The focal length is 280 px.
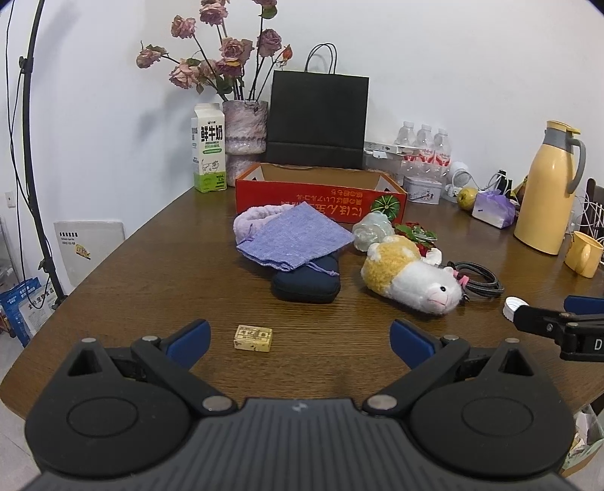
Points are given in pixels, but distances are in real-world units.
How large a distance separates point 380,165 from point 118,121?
2.845ft

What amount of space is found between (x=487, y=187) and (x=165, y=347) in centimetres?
107.4

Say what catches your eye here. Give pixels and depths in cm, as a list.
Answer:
- wooden bench (151, 272): 33.5 cm
- small yellow block (253, 338): 23.2 cm

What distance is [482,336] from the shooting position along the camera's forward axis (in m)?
0.251

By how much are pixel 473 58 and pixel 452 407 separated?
1.054m

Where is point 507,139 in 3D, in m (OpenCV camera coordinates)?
(0.751, -0.406, 0.757)

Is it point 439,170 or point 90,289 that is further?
point 439,170

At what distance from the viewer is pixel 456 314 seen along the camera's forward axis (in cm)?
28.8

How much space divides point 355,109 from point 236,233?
0.492m

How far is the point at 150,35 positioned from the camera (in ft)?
2.018

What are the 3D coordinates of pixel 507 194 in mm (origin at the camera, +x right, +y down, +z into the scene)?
(717, -198, 770)

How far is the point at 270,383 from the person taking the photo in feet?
0.667

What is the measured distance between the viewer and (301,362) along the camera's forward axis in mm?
227

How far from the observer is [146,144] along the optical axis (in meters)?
0.784

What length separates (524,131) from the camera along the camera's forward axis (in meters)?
0.734

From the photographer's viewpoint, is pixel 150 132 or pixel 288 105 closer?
pixel 288 105

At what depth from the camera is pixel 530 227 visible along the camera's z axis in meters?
0.496
